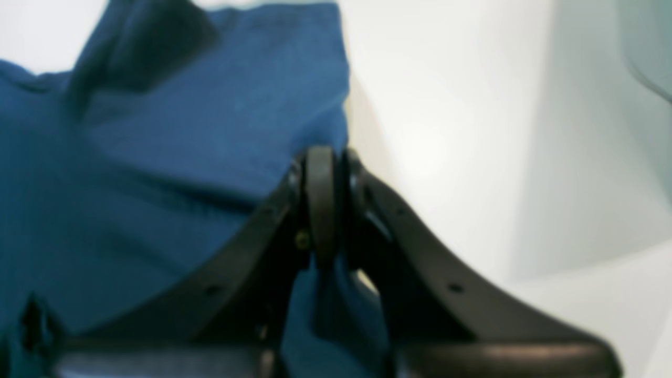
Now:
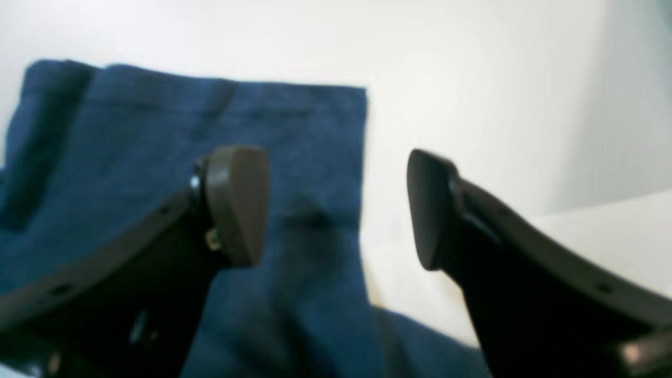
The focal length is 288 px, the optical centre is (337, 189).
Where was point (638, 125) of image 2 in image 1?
[592, 194]
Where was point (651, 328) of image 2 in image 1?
on the gripper
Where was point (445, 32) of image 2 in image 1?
[388, 127]
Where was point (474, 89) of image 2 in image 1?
[419, 173]
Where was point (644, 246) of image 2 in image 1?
[630, 319]
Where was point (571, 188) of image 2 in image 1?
[533, 260]
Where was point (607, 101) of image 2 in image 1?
[553, 173]
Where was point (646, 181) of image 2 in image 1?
[614, 248]
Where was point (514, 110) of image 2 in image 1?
[461, 189]
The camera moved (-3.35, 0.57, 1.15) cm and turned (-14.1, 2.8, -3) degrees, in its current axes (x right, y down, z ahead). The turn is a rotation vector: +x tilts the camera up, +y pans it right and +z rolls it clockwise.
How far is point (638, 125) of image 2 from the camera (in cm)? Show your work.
In image 1: (592, 194)
Lens distortion: small
With the camera's turn undone = (592, 194) rotated by (14.1, -2.8, 3) degrees = (574, 136)
Disparity in x = 574 − 638 = -64 px
Pixels from centre = 574 − 337 = 237 px
Depth = (focal length × move right − pixels from centre × move ahead) / disparity = (288 × (-3.35) − 237 × 1.15) / (-64) = (-964.8 − 272.55) / (-64) = -1237.35 / (-64) = 19.3 cm
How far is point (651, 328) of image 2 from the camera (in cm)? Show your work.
In image 1: it moves with the camera, so can't triangulate
Estimated depth ≈ 4.2 cm
